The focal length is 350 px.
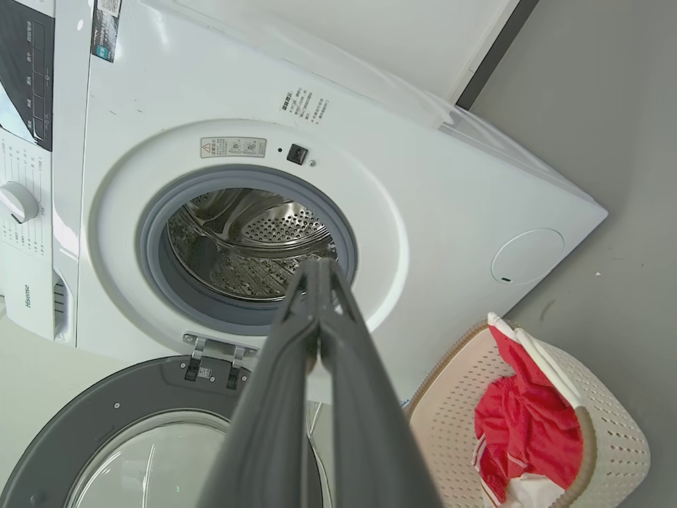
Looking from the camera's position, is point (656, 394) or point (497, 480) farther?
point (497, 480)

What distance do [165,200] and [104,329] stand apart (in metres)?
0.302

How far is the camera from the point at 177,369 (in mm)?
596

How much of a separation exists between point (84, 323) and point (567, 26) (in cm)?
113.3

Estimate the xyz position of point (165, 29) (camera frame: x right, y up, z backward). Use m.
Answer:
(-0.174, 0.226, -0.331)

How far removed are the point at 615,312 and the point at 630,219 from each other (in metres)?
0.140

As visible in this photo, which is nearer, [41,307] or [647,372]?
[647,372]

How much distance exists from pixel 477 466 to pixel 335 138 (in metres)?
0.576

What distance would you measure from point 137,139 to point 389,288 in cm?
42.8

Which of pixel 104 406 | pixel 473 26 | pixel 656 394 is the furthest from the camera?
pixel 473 26

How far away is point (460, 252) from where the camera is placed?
54.5 cm

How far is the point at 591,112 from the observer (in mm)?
645

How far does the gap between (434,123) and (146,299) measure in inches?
21.00

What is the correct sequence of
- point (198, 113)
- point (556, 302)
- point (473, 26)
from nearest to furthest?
point (198, 113) → point (556, 302) → point (473, 26)

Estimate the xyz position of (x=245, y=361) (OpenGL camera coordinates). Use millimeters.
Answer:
(-184, -210, -670)

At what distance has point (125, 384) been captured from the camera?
1.789 feet

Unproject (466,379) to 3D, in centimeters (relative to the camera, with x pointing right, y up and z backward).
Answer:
(21.3, -21.1, -59.9)

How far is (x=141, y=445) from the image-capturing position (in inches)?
19.59

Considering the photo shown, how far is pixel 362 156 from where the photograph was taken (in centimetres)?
43.2

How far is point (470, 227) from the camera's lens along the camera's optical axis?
0.518 m

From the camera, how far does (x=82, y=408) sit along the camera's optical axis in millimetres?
503

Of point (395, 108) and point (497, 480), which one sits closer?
point (395, 108)

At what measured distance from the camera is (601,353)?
518 mm
